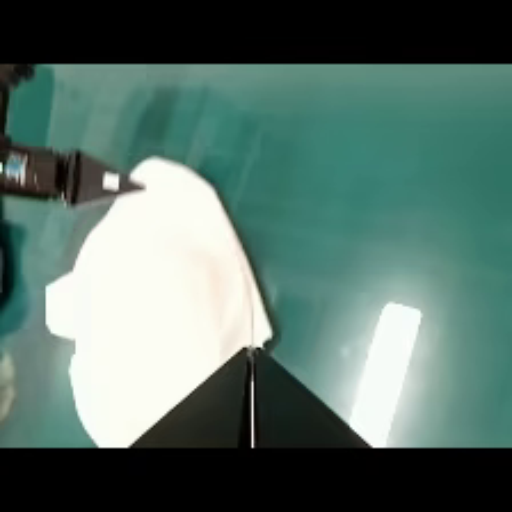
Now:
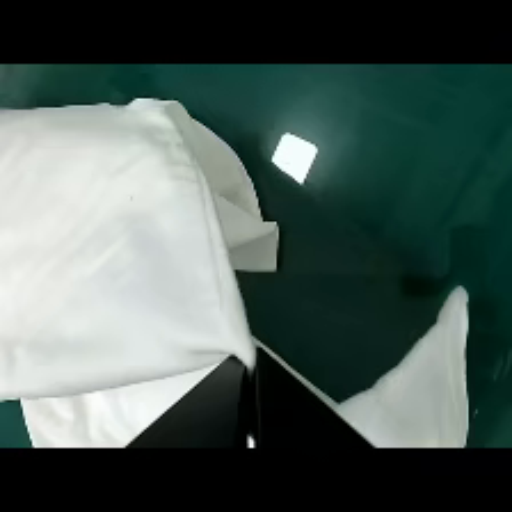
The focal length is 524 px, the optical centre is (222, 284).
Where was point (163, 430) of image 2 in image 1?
on the gripper
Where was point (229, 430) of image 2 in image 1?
on the gripper
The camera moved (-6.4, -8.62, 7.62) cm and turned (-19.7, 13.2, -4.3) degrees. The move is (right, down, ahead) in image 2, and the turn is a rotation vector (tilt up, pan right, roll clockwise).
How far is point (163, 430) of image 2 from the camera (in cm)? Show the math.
Same point in image 1: it moves with the camera, so can't triangulate
Depth: about 10.8 cm
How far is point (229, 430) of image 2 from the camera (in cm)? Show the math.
Same point in image 1: it moves with the camera, so can't triangulate
Depth: about 10.9 cm
